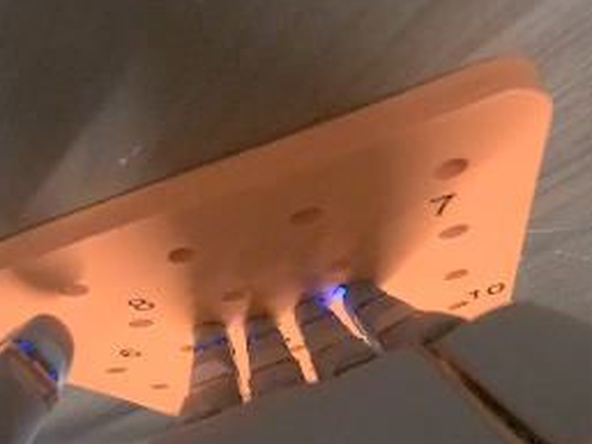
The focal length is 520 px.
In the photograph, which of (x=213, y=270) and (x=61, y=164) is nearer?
(x=61, y=164)

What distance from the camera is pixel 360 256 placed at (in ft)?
0.405

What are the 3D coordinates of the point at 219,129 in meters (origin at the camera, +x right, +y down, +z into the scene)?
(-0.015, -0.016, 0.097)

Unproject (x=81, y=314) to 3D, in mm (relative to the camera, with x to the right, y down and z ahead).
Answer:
(-53, 21, 124)

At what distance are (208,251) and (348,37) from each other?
0.167ft

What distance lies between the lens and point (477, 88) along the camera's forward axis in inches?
3.64

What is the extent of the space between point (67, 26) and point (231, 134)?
33mm

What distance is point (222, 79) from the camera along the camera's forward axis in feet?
0.288

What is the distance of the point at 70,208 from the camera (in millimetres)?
106

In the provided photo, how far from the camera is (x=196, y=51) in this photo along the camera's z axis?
0.082 metres

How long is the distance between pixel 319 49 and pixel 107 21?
3.3cm

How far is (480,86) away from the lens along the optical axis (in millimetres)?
92

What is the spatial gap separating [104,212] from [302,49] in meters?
0.050

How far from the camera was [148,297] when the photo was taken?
0.402 ft

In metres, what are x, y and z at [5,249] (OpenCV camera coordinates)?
(-0.064, 0.006, 0.108)

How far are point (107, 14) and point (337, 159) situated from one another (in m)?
0.044

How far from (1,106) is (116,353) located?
0.078 meters

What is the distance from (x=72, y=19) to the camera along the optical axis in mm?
75

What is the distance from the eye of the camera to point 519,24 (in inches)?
3.49
